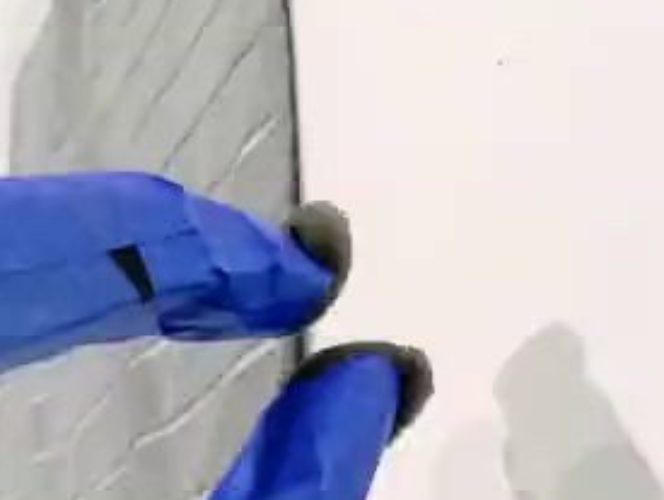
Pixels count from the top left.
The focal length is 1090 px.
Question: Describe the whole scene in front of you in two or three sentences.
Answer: Two blue gripper fingers with dark tips reach in from the left and bottom of the view. Behind them on the left is a grey, creased item with diagonal lines and a dark straight edge. The rest of the view is a plain, pale surface with a soft grey shadow at the lower right.

Question: How far does the camera sit from the spot at (138,39) in mm?
Answer: 363

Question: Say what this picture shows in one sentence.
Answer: Blue gripper fingers with dark tips are at the edge of a grey, creased item against a plain, pale surface.

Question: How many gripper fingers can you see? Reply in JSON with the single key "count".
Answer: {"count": 2}

